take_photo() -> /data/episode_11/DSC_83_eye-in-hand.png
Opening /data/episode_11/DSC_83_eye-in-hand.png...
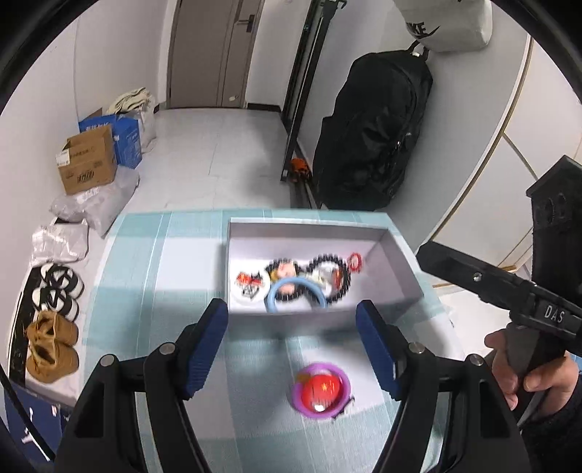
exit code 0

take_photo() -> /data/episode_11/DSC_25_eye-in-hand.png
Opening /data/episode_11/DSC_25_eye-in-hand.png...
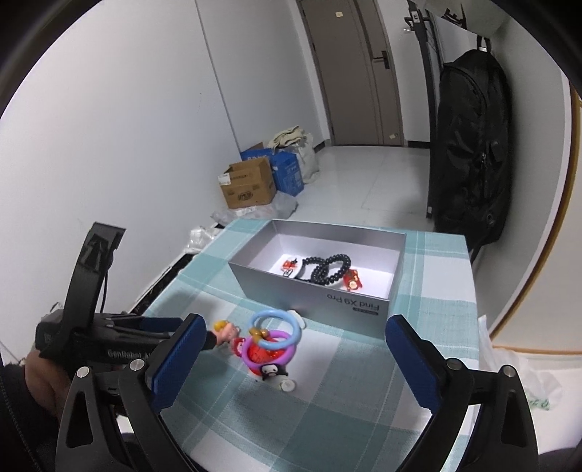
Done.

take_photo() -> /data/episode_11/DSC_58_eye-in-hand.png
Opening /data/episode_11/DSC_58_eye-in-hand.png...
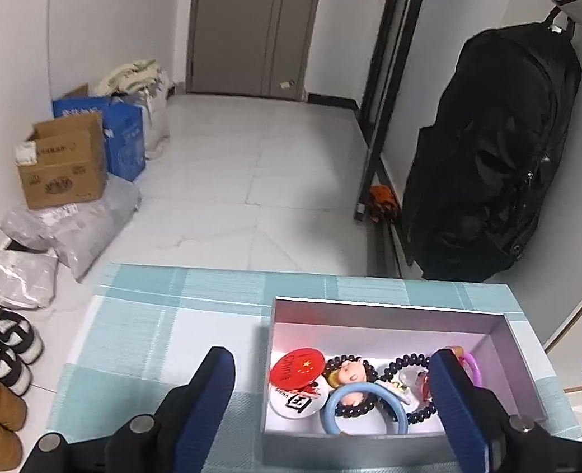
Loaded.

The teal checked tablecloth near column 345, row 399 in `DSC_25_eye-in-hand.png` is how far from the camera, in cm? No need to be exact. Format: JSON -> {"estimate_cm": 16}
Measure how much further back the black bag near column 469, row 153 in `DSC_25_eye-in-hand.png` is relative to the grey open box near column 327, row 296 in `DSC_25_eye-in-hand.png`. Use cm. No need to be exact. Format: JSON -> {"estimate_cm": 9}
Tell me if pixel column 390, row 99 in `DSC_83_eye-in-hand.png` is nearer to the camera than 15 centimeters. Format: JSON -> {"estimate": false}
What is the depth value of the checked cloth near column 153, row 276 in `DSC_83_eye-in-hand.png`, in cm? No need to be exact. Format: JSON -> {"estimate_cm": 21}
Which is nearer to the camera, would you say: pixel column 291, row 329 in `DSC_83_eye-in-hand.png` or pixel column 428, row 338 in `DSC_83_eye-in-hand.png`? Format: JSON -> {"estimate": "pixel column 291, row 329 in `DSC_83_eye-in-hand.png`"}
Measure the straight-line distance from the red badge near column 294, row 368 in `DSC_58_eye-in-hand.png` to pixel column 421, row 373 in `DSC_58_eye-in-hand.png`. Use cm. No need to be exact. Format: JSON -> {"estimate_cm": 10}
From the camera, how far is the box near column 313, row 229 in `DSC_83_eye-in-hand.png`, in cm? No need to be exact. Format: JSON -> {"estimate_cm": 24}
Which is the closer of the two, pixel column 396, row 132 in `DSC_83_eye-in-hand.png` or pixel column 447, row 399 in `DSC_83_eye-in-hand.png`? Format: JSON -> {"estimate": "pixel column 447, row 399 in `DSC_83_eye-in-hand.png`"}
